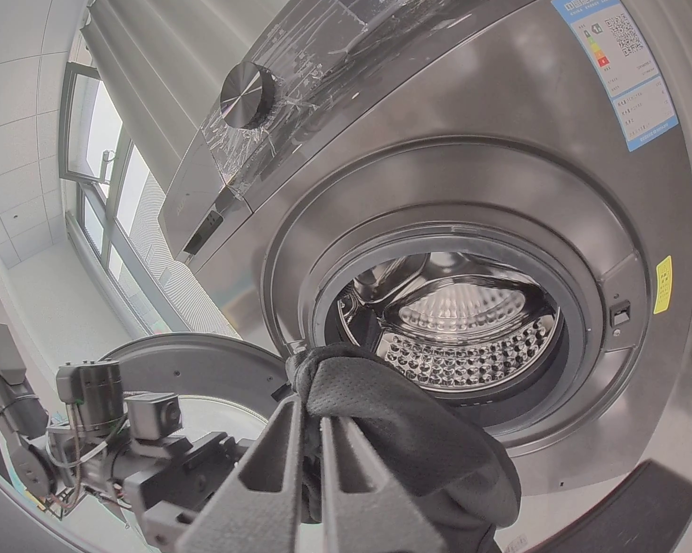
Say the depth of the spot at pixel x=225, y=373.
The camera is 28.8 cm from the spot at pixel x=225, y=373.
does the spot at pixel x=480, y=234 exceed 7.5 cm in distance from the camera
Return a boolean.
true
How far into the scene is the spot at pixel x=259, y=108, counting from the camera?
Maybe 15.9 cm.
Straight-line distance, the spot at pixel x=486, y=195 to the spot at pixel x=348, y=139?
My estimate is 11.1 cm.
What's the depth to the spot at pixel x=486, y=195?
It's about 16.8 cm away.
Identify the one closer to the camera: the spot at pixel x=348, y=139 or the spot at pixel x=220, y=296.
The spot at pixel x=348, y=139 is nearer the lens.
